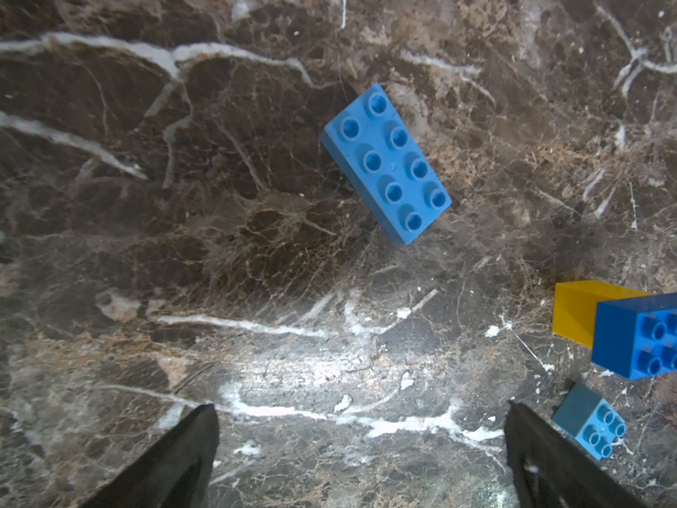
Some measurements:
Looking down the gripper's axis, the fingertips are behind the yellow brick at (577, 296) by 8.4 cm.
In this camera frame, the fingers aim at the small blue brick at (368, 140) once they move up.
To be in line with the yellow brick at (577, 296), the fingertips should slide 13.2 cm right.
Compared with the fingertips, the small blue brick at (368, 140) sits off to the side by 0.4 cm right.
